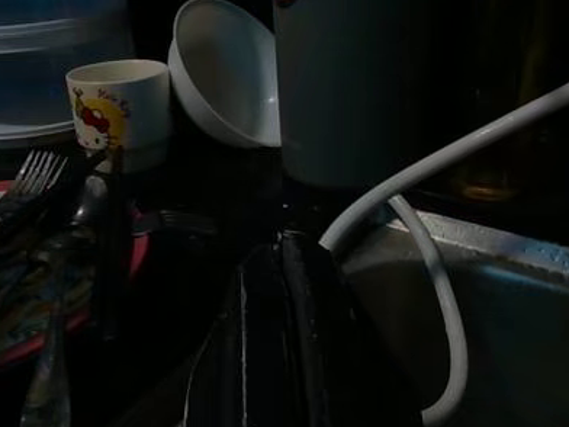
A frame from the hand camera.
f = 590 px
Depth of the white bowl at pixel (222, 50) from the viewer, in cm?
54.0 centimetres
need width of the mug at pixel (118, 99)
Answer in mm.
77 millimetres
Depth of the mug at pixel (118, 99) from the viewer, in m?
0.458 metres
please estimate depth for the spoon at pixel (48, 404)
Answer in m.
0.216 metres
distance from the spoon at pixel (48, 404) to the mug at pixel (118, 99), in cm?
28.2 centimetres
